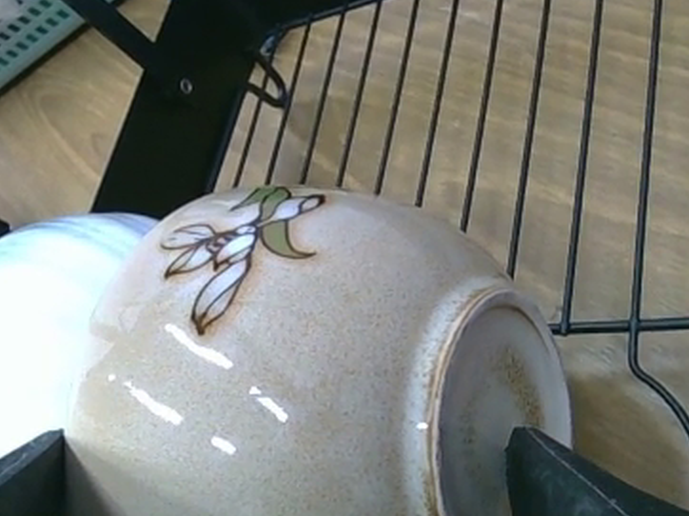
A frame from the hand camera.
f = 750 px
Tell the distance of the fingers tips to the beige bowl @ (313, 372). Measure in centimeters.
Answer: 3.1
